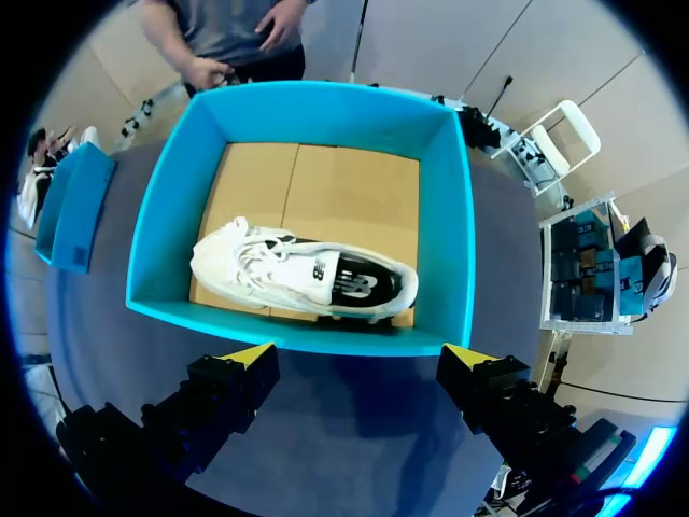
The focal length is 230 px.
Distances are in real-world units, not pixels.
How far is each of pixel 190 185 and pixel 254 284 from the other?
19.9 centimetres

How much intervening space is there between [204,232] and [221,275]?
0.130 m

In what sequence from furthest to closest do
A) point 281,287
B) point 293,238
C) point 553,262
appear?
point 553,262 > point 293,238 > point 281,287

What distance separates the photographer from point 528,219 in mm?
395

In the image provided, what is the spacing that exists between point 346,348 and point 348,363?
0.150m

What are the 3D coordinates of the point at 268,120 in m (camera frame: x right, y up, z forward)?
(-0.139, 0.221, 0.275)

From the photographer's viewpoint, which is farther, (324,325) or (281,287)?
(324,325)

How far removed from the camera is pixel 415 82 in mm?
1166

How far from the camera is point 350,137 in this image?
0.321 metres

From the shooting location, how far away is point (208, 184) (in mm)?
301

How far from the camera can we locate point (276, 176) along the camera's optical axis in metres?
0.327

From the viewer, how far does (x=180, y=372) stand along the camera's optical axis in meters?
0.264

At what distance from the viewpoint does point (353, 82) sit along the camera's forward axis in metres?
1.178

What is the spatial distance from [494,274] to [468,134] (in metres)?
1.444

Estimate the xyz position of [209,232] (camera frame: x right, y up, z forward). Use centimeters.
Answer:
(-23.9, 5.2, 30.2)

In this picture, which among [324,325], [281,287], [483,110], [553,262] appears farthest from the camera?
[483,110]

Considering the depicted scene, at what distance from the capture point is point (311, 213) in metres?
0.328

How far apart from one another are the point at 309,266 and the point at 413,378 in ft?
0.792

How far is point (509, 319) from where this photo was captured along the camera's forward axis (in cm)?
35.5

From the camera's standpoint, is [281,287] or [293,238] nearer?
[281,287]

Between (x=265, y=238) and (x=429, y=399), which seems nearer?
(x=265, y=238)

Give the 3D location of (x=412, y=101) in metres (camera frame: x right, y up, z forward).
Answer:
(0.069, 0.211, 0.232)

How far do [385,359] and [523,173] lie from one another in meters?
1.933
